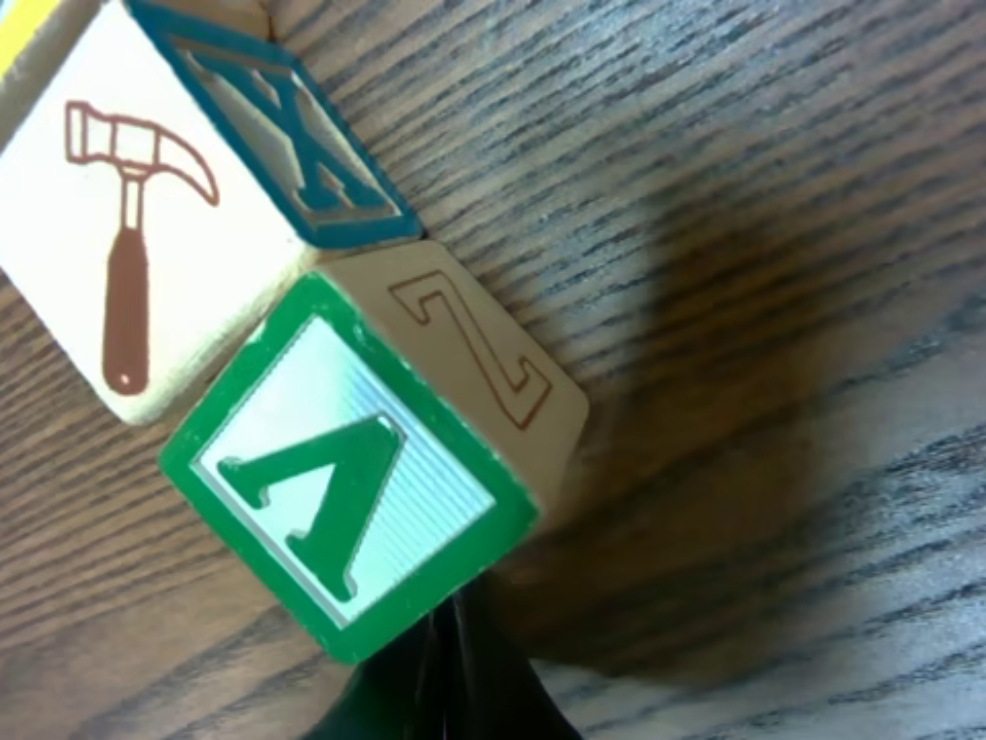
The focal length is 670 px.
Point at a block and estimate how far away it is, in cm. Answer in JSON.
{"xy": [364, 455], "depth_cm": 6.2}
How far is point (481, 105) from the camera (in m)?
0.081
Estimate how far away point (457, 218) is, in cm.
8.5
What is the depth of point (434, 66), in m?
0.081
